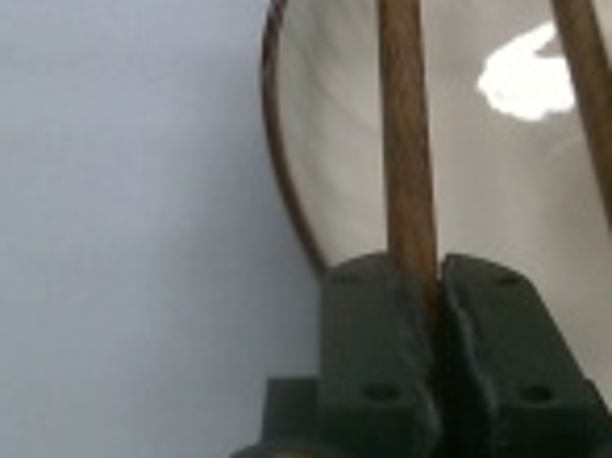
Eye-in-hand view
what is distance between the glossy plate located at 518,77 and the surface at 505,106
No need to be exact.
10 mm.
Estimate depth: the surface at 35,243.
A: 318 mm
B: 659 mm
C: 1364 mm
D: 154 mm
D
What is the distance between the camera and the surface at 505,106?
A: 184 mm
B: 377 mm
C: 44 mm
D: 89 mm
A
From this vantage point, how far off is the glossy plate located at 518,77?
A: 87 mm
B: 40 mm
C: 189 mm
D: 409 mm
C
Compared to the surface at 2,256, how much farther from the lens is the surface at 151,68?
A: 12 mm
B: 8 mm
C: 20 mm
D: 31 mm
D
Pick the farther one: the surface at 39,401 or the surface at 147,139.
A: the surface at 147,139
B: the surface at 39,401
A
